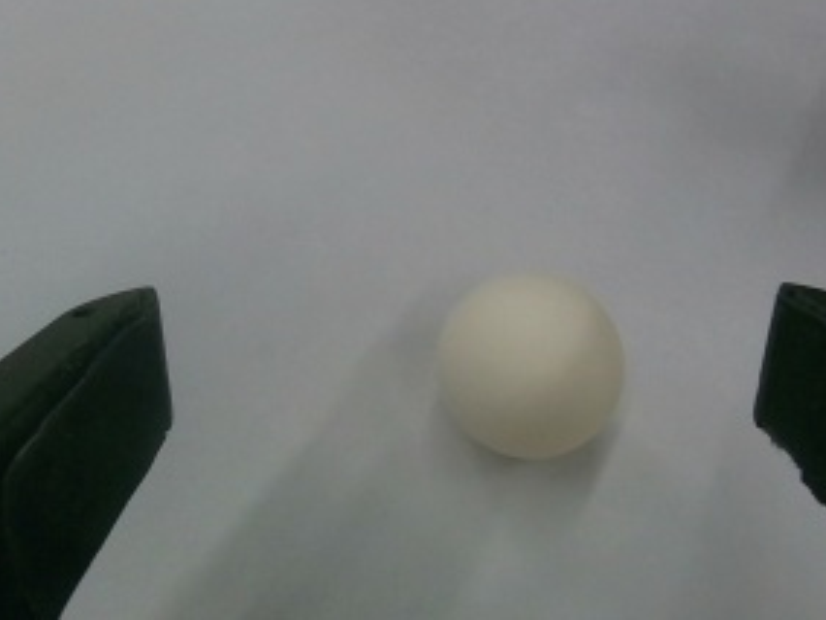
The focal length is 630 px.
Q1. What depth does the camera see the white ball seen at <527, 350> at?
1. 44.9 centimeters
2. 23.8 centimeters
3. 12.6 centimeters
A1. 3

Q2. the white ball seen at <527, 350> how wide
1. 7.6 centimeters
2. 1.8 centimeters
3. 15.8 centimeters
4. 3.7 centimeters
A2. 4

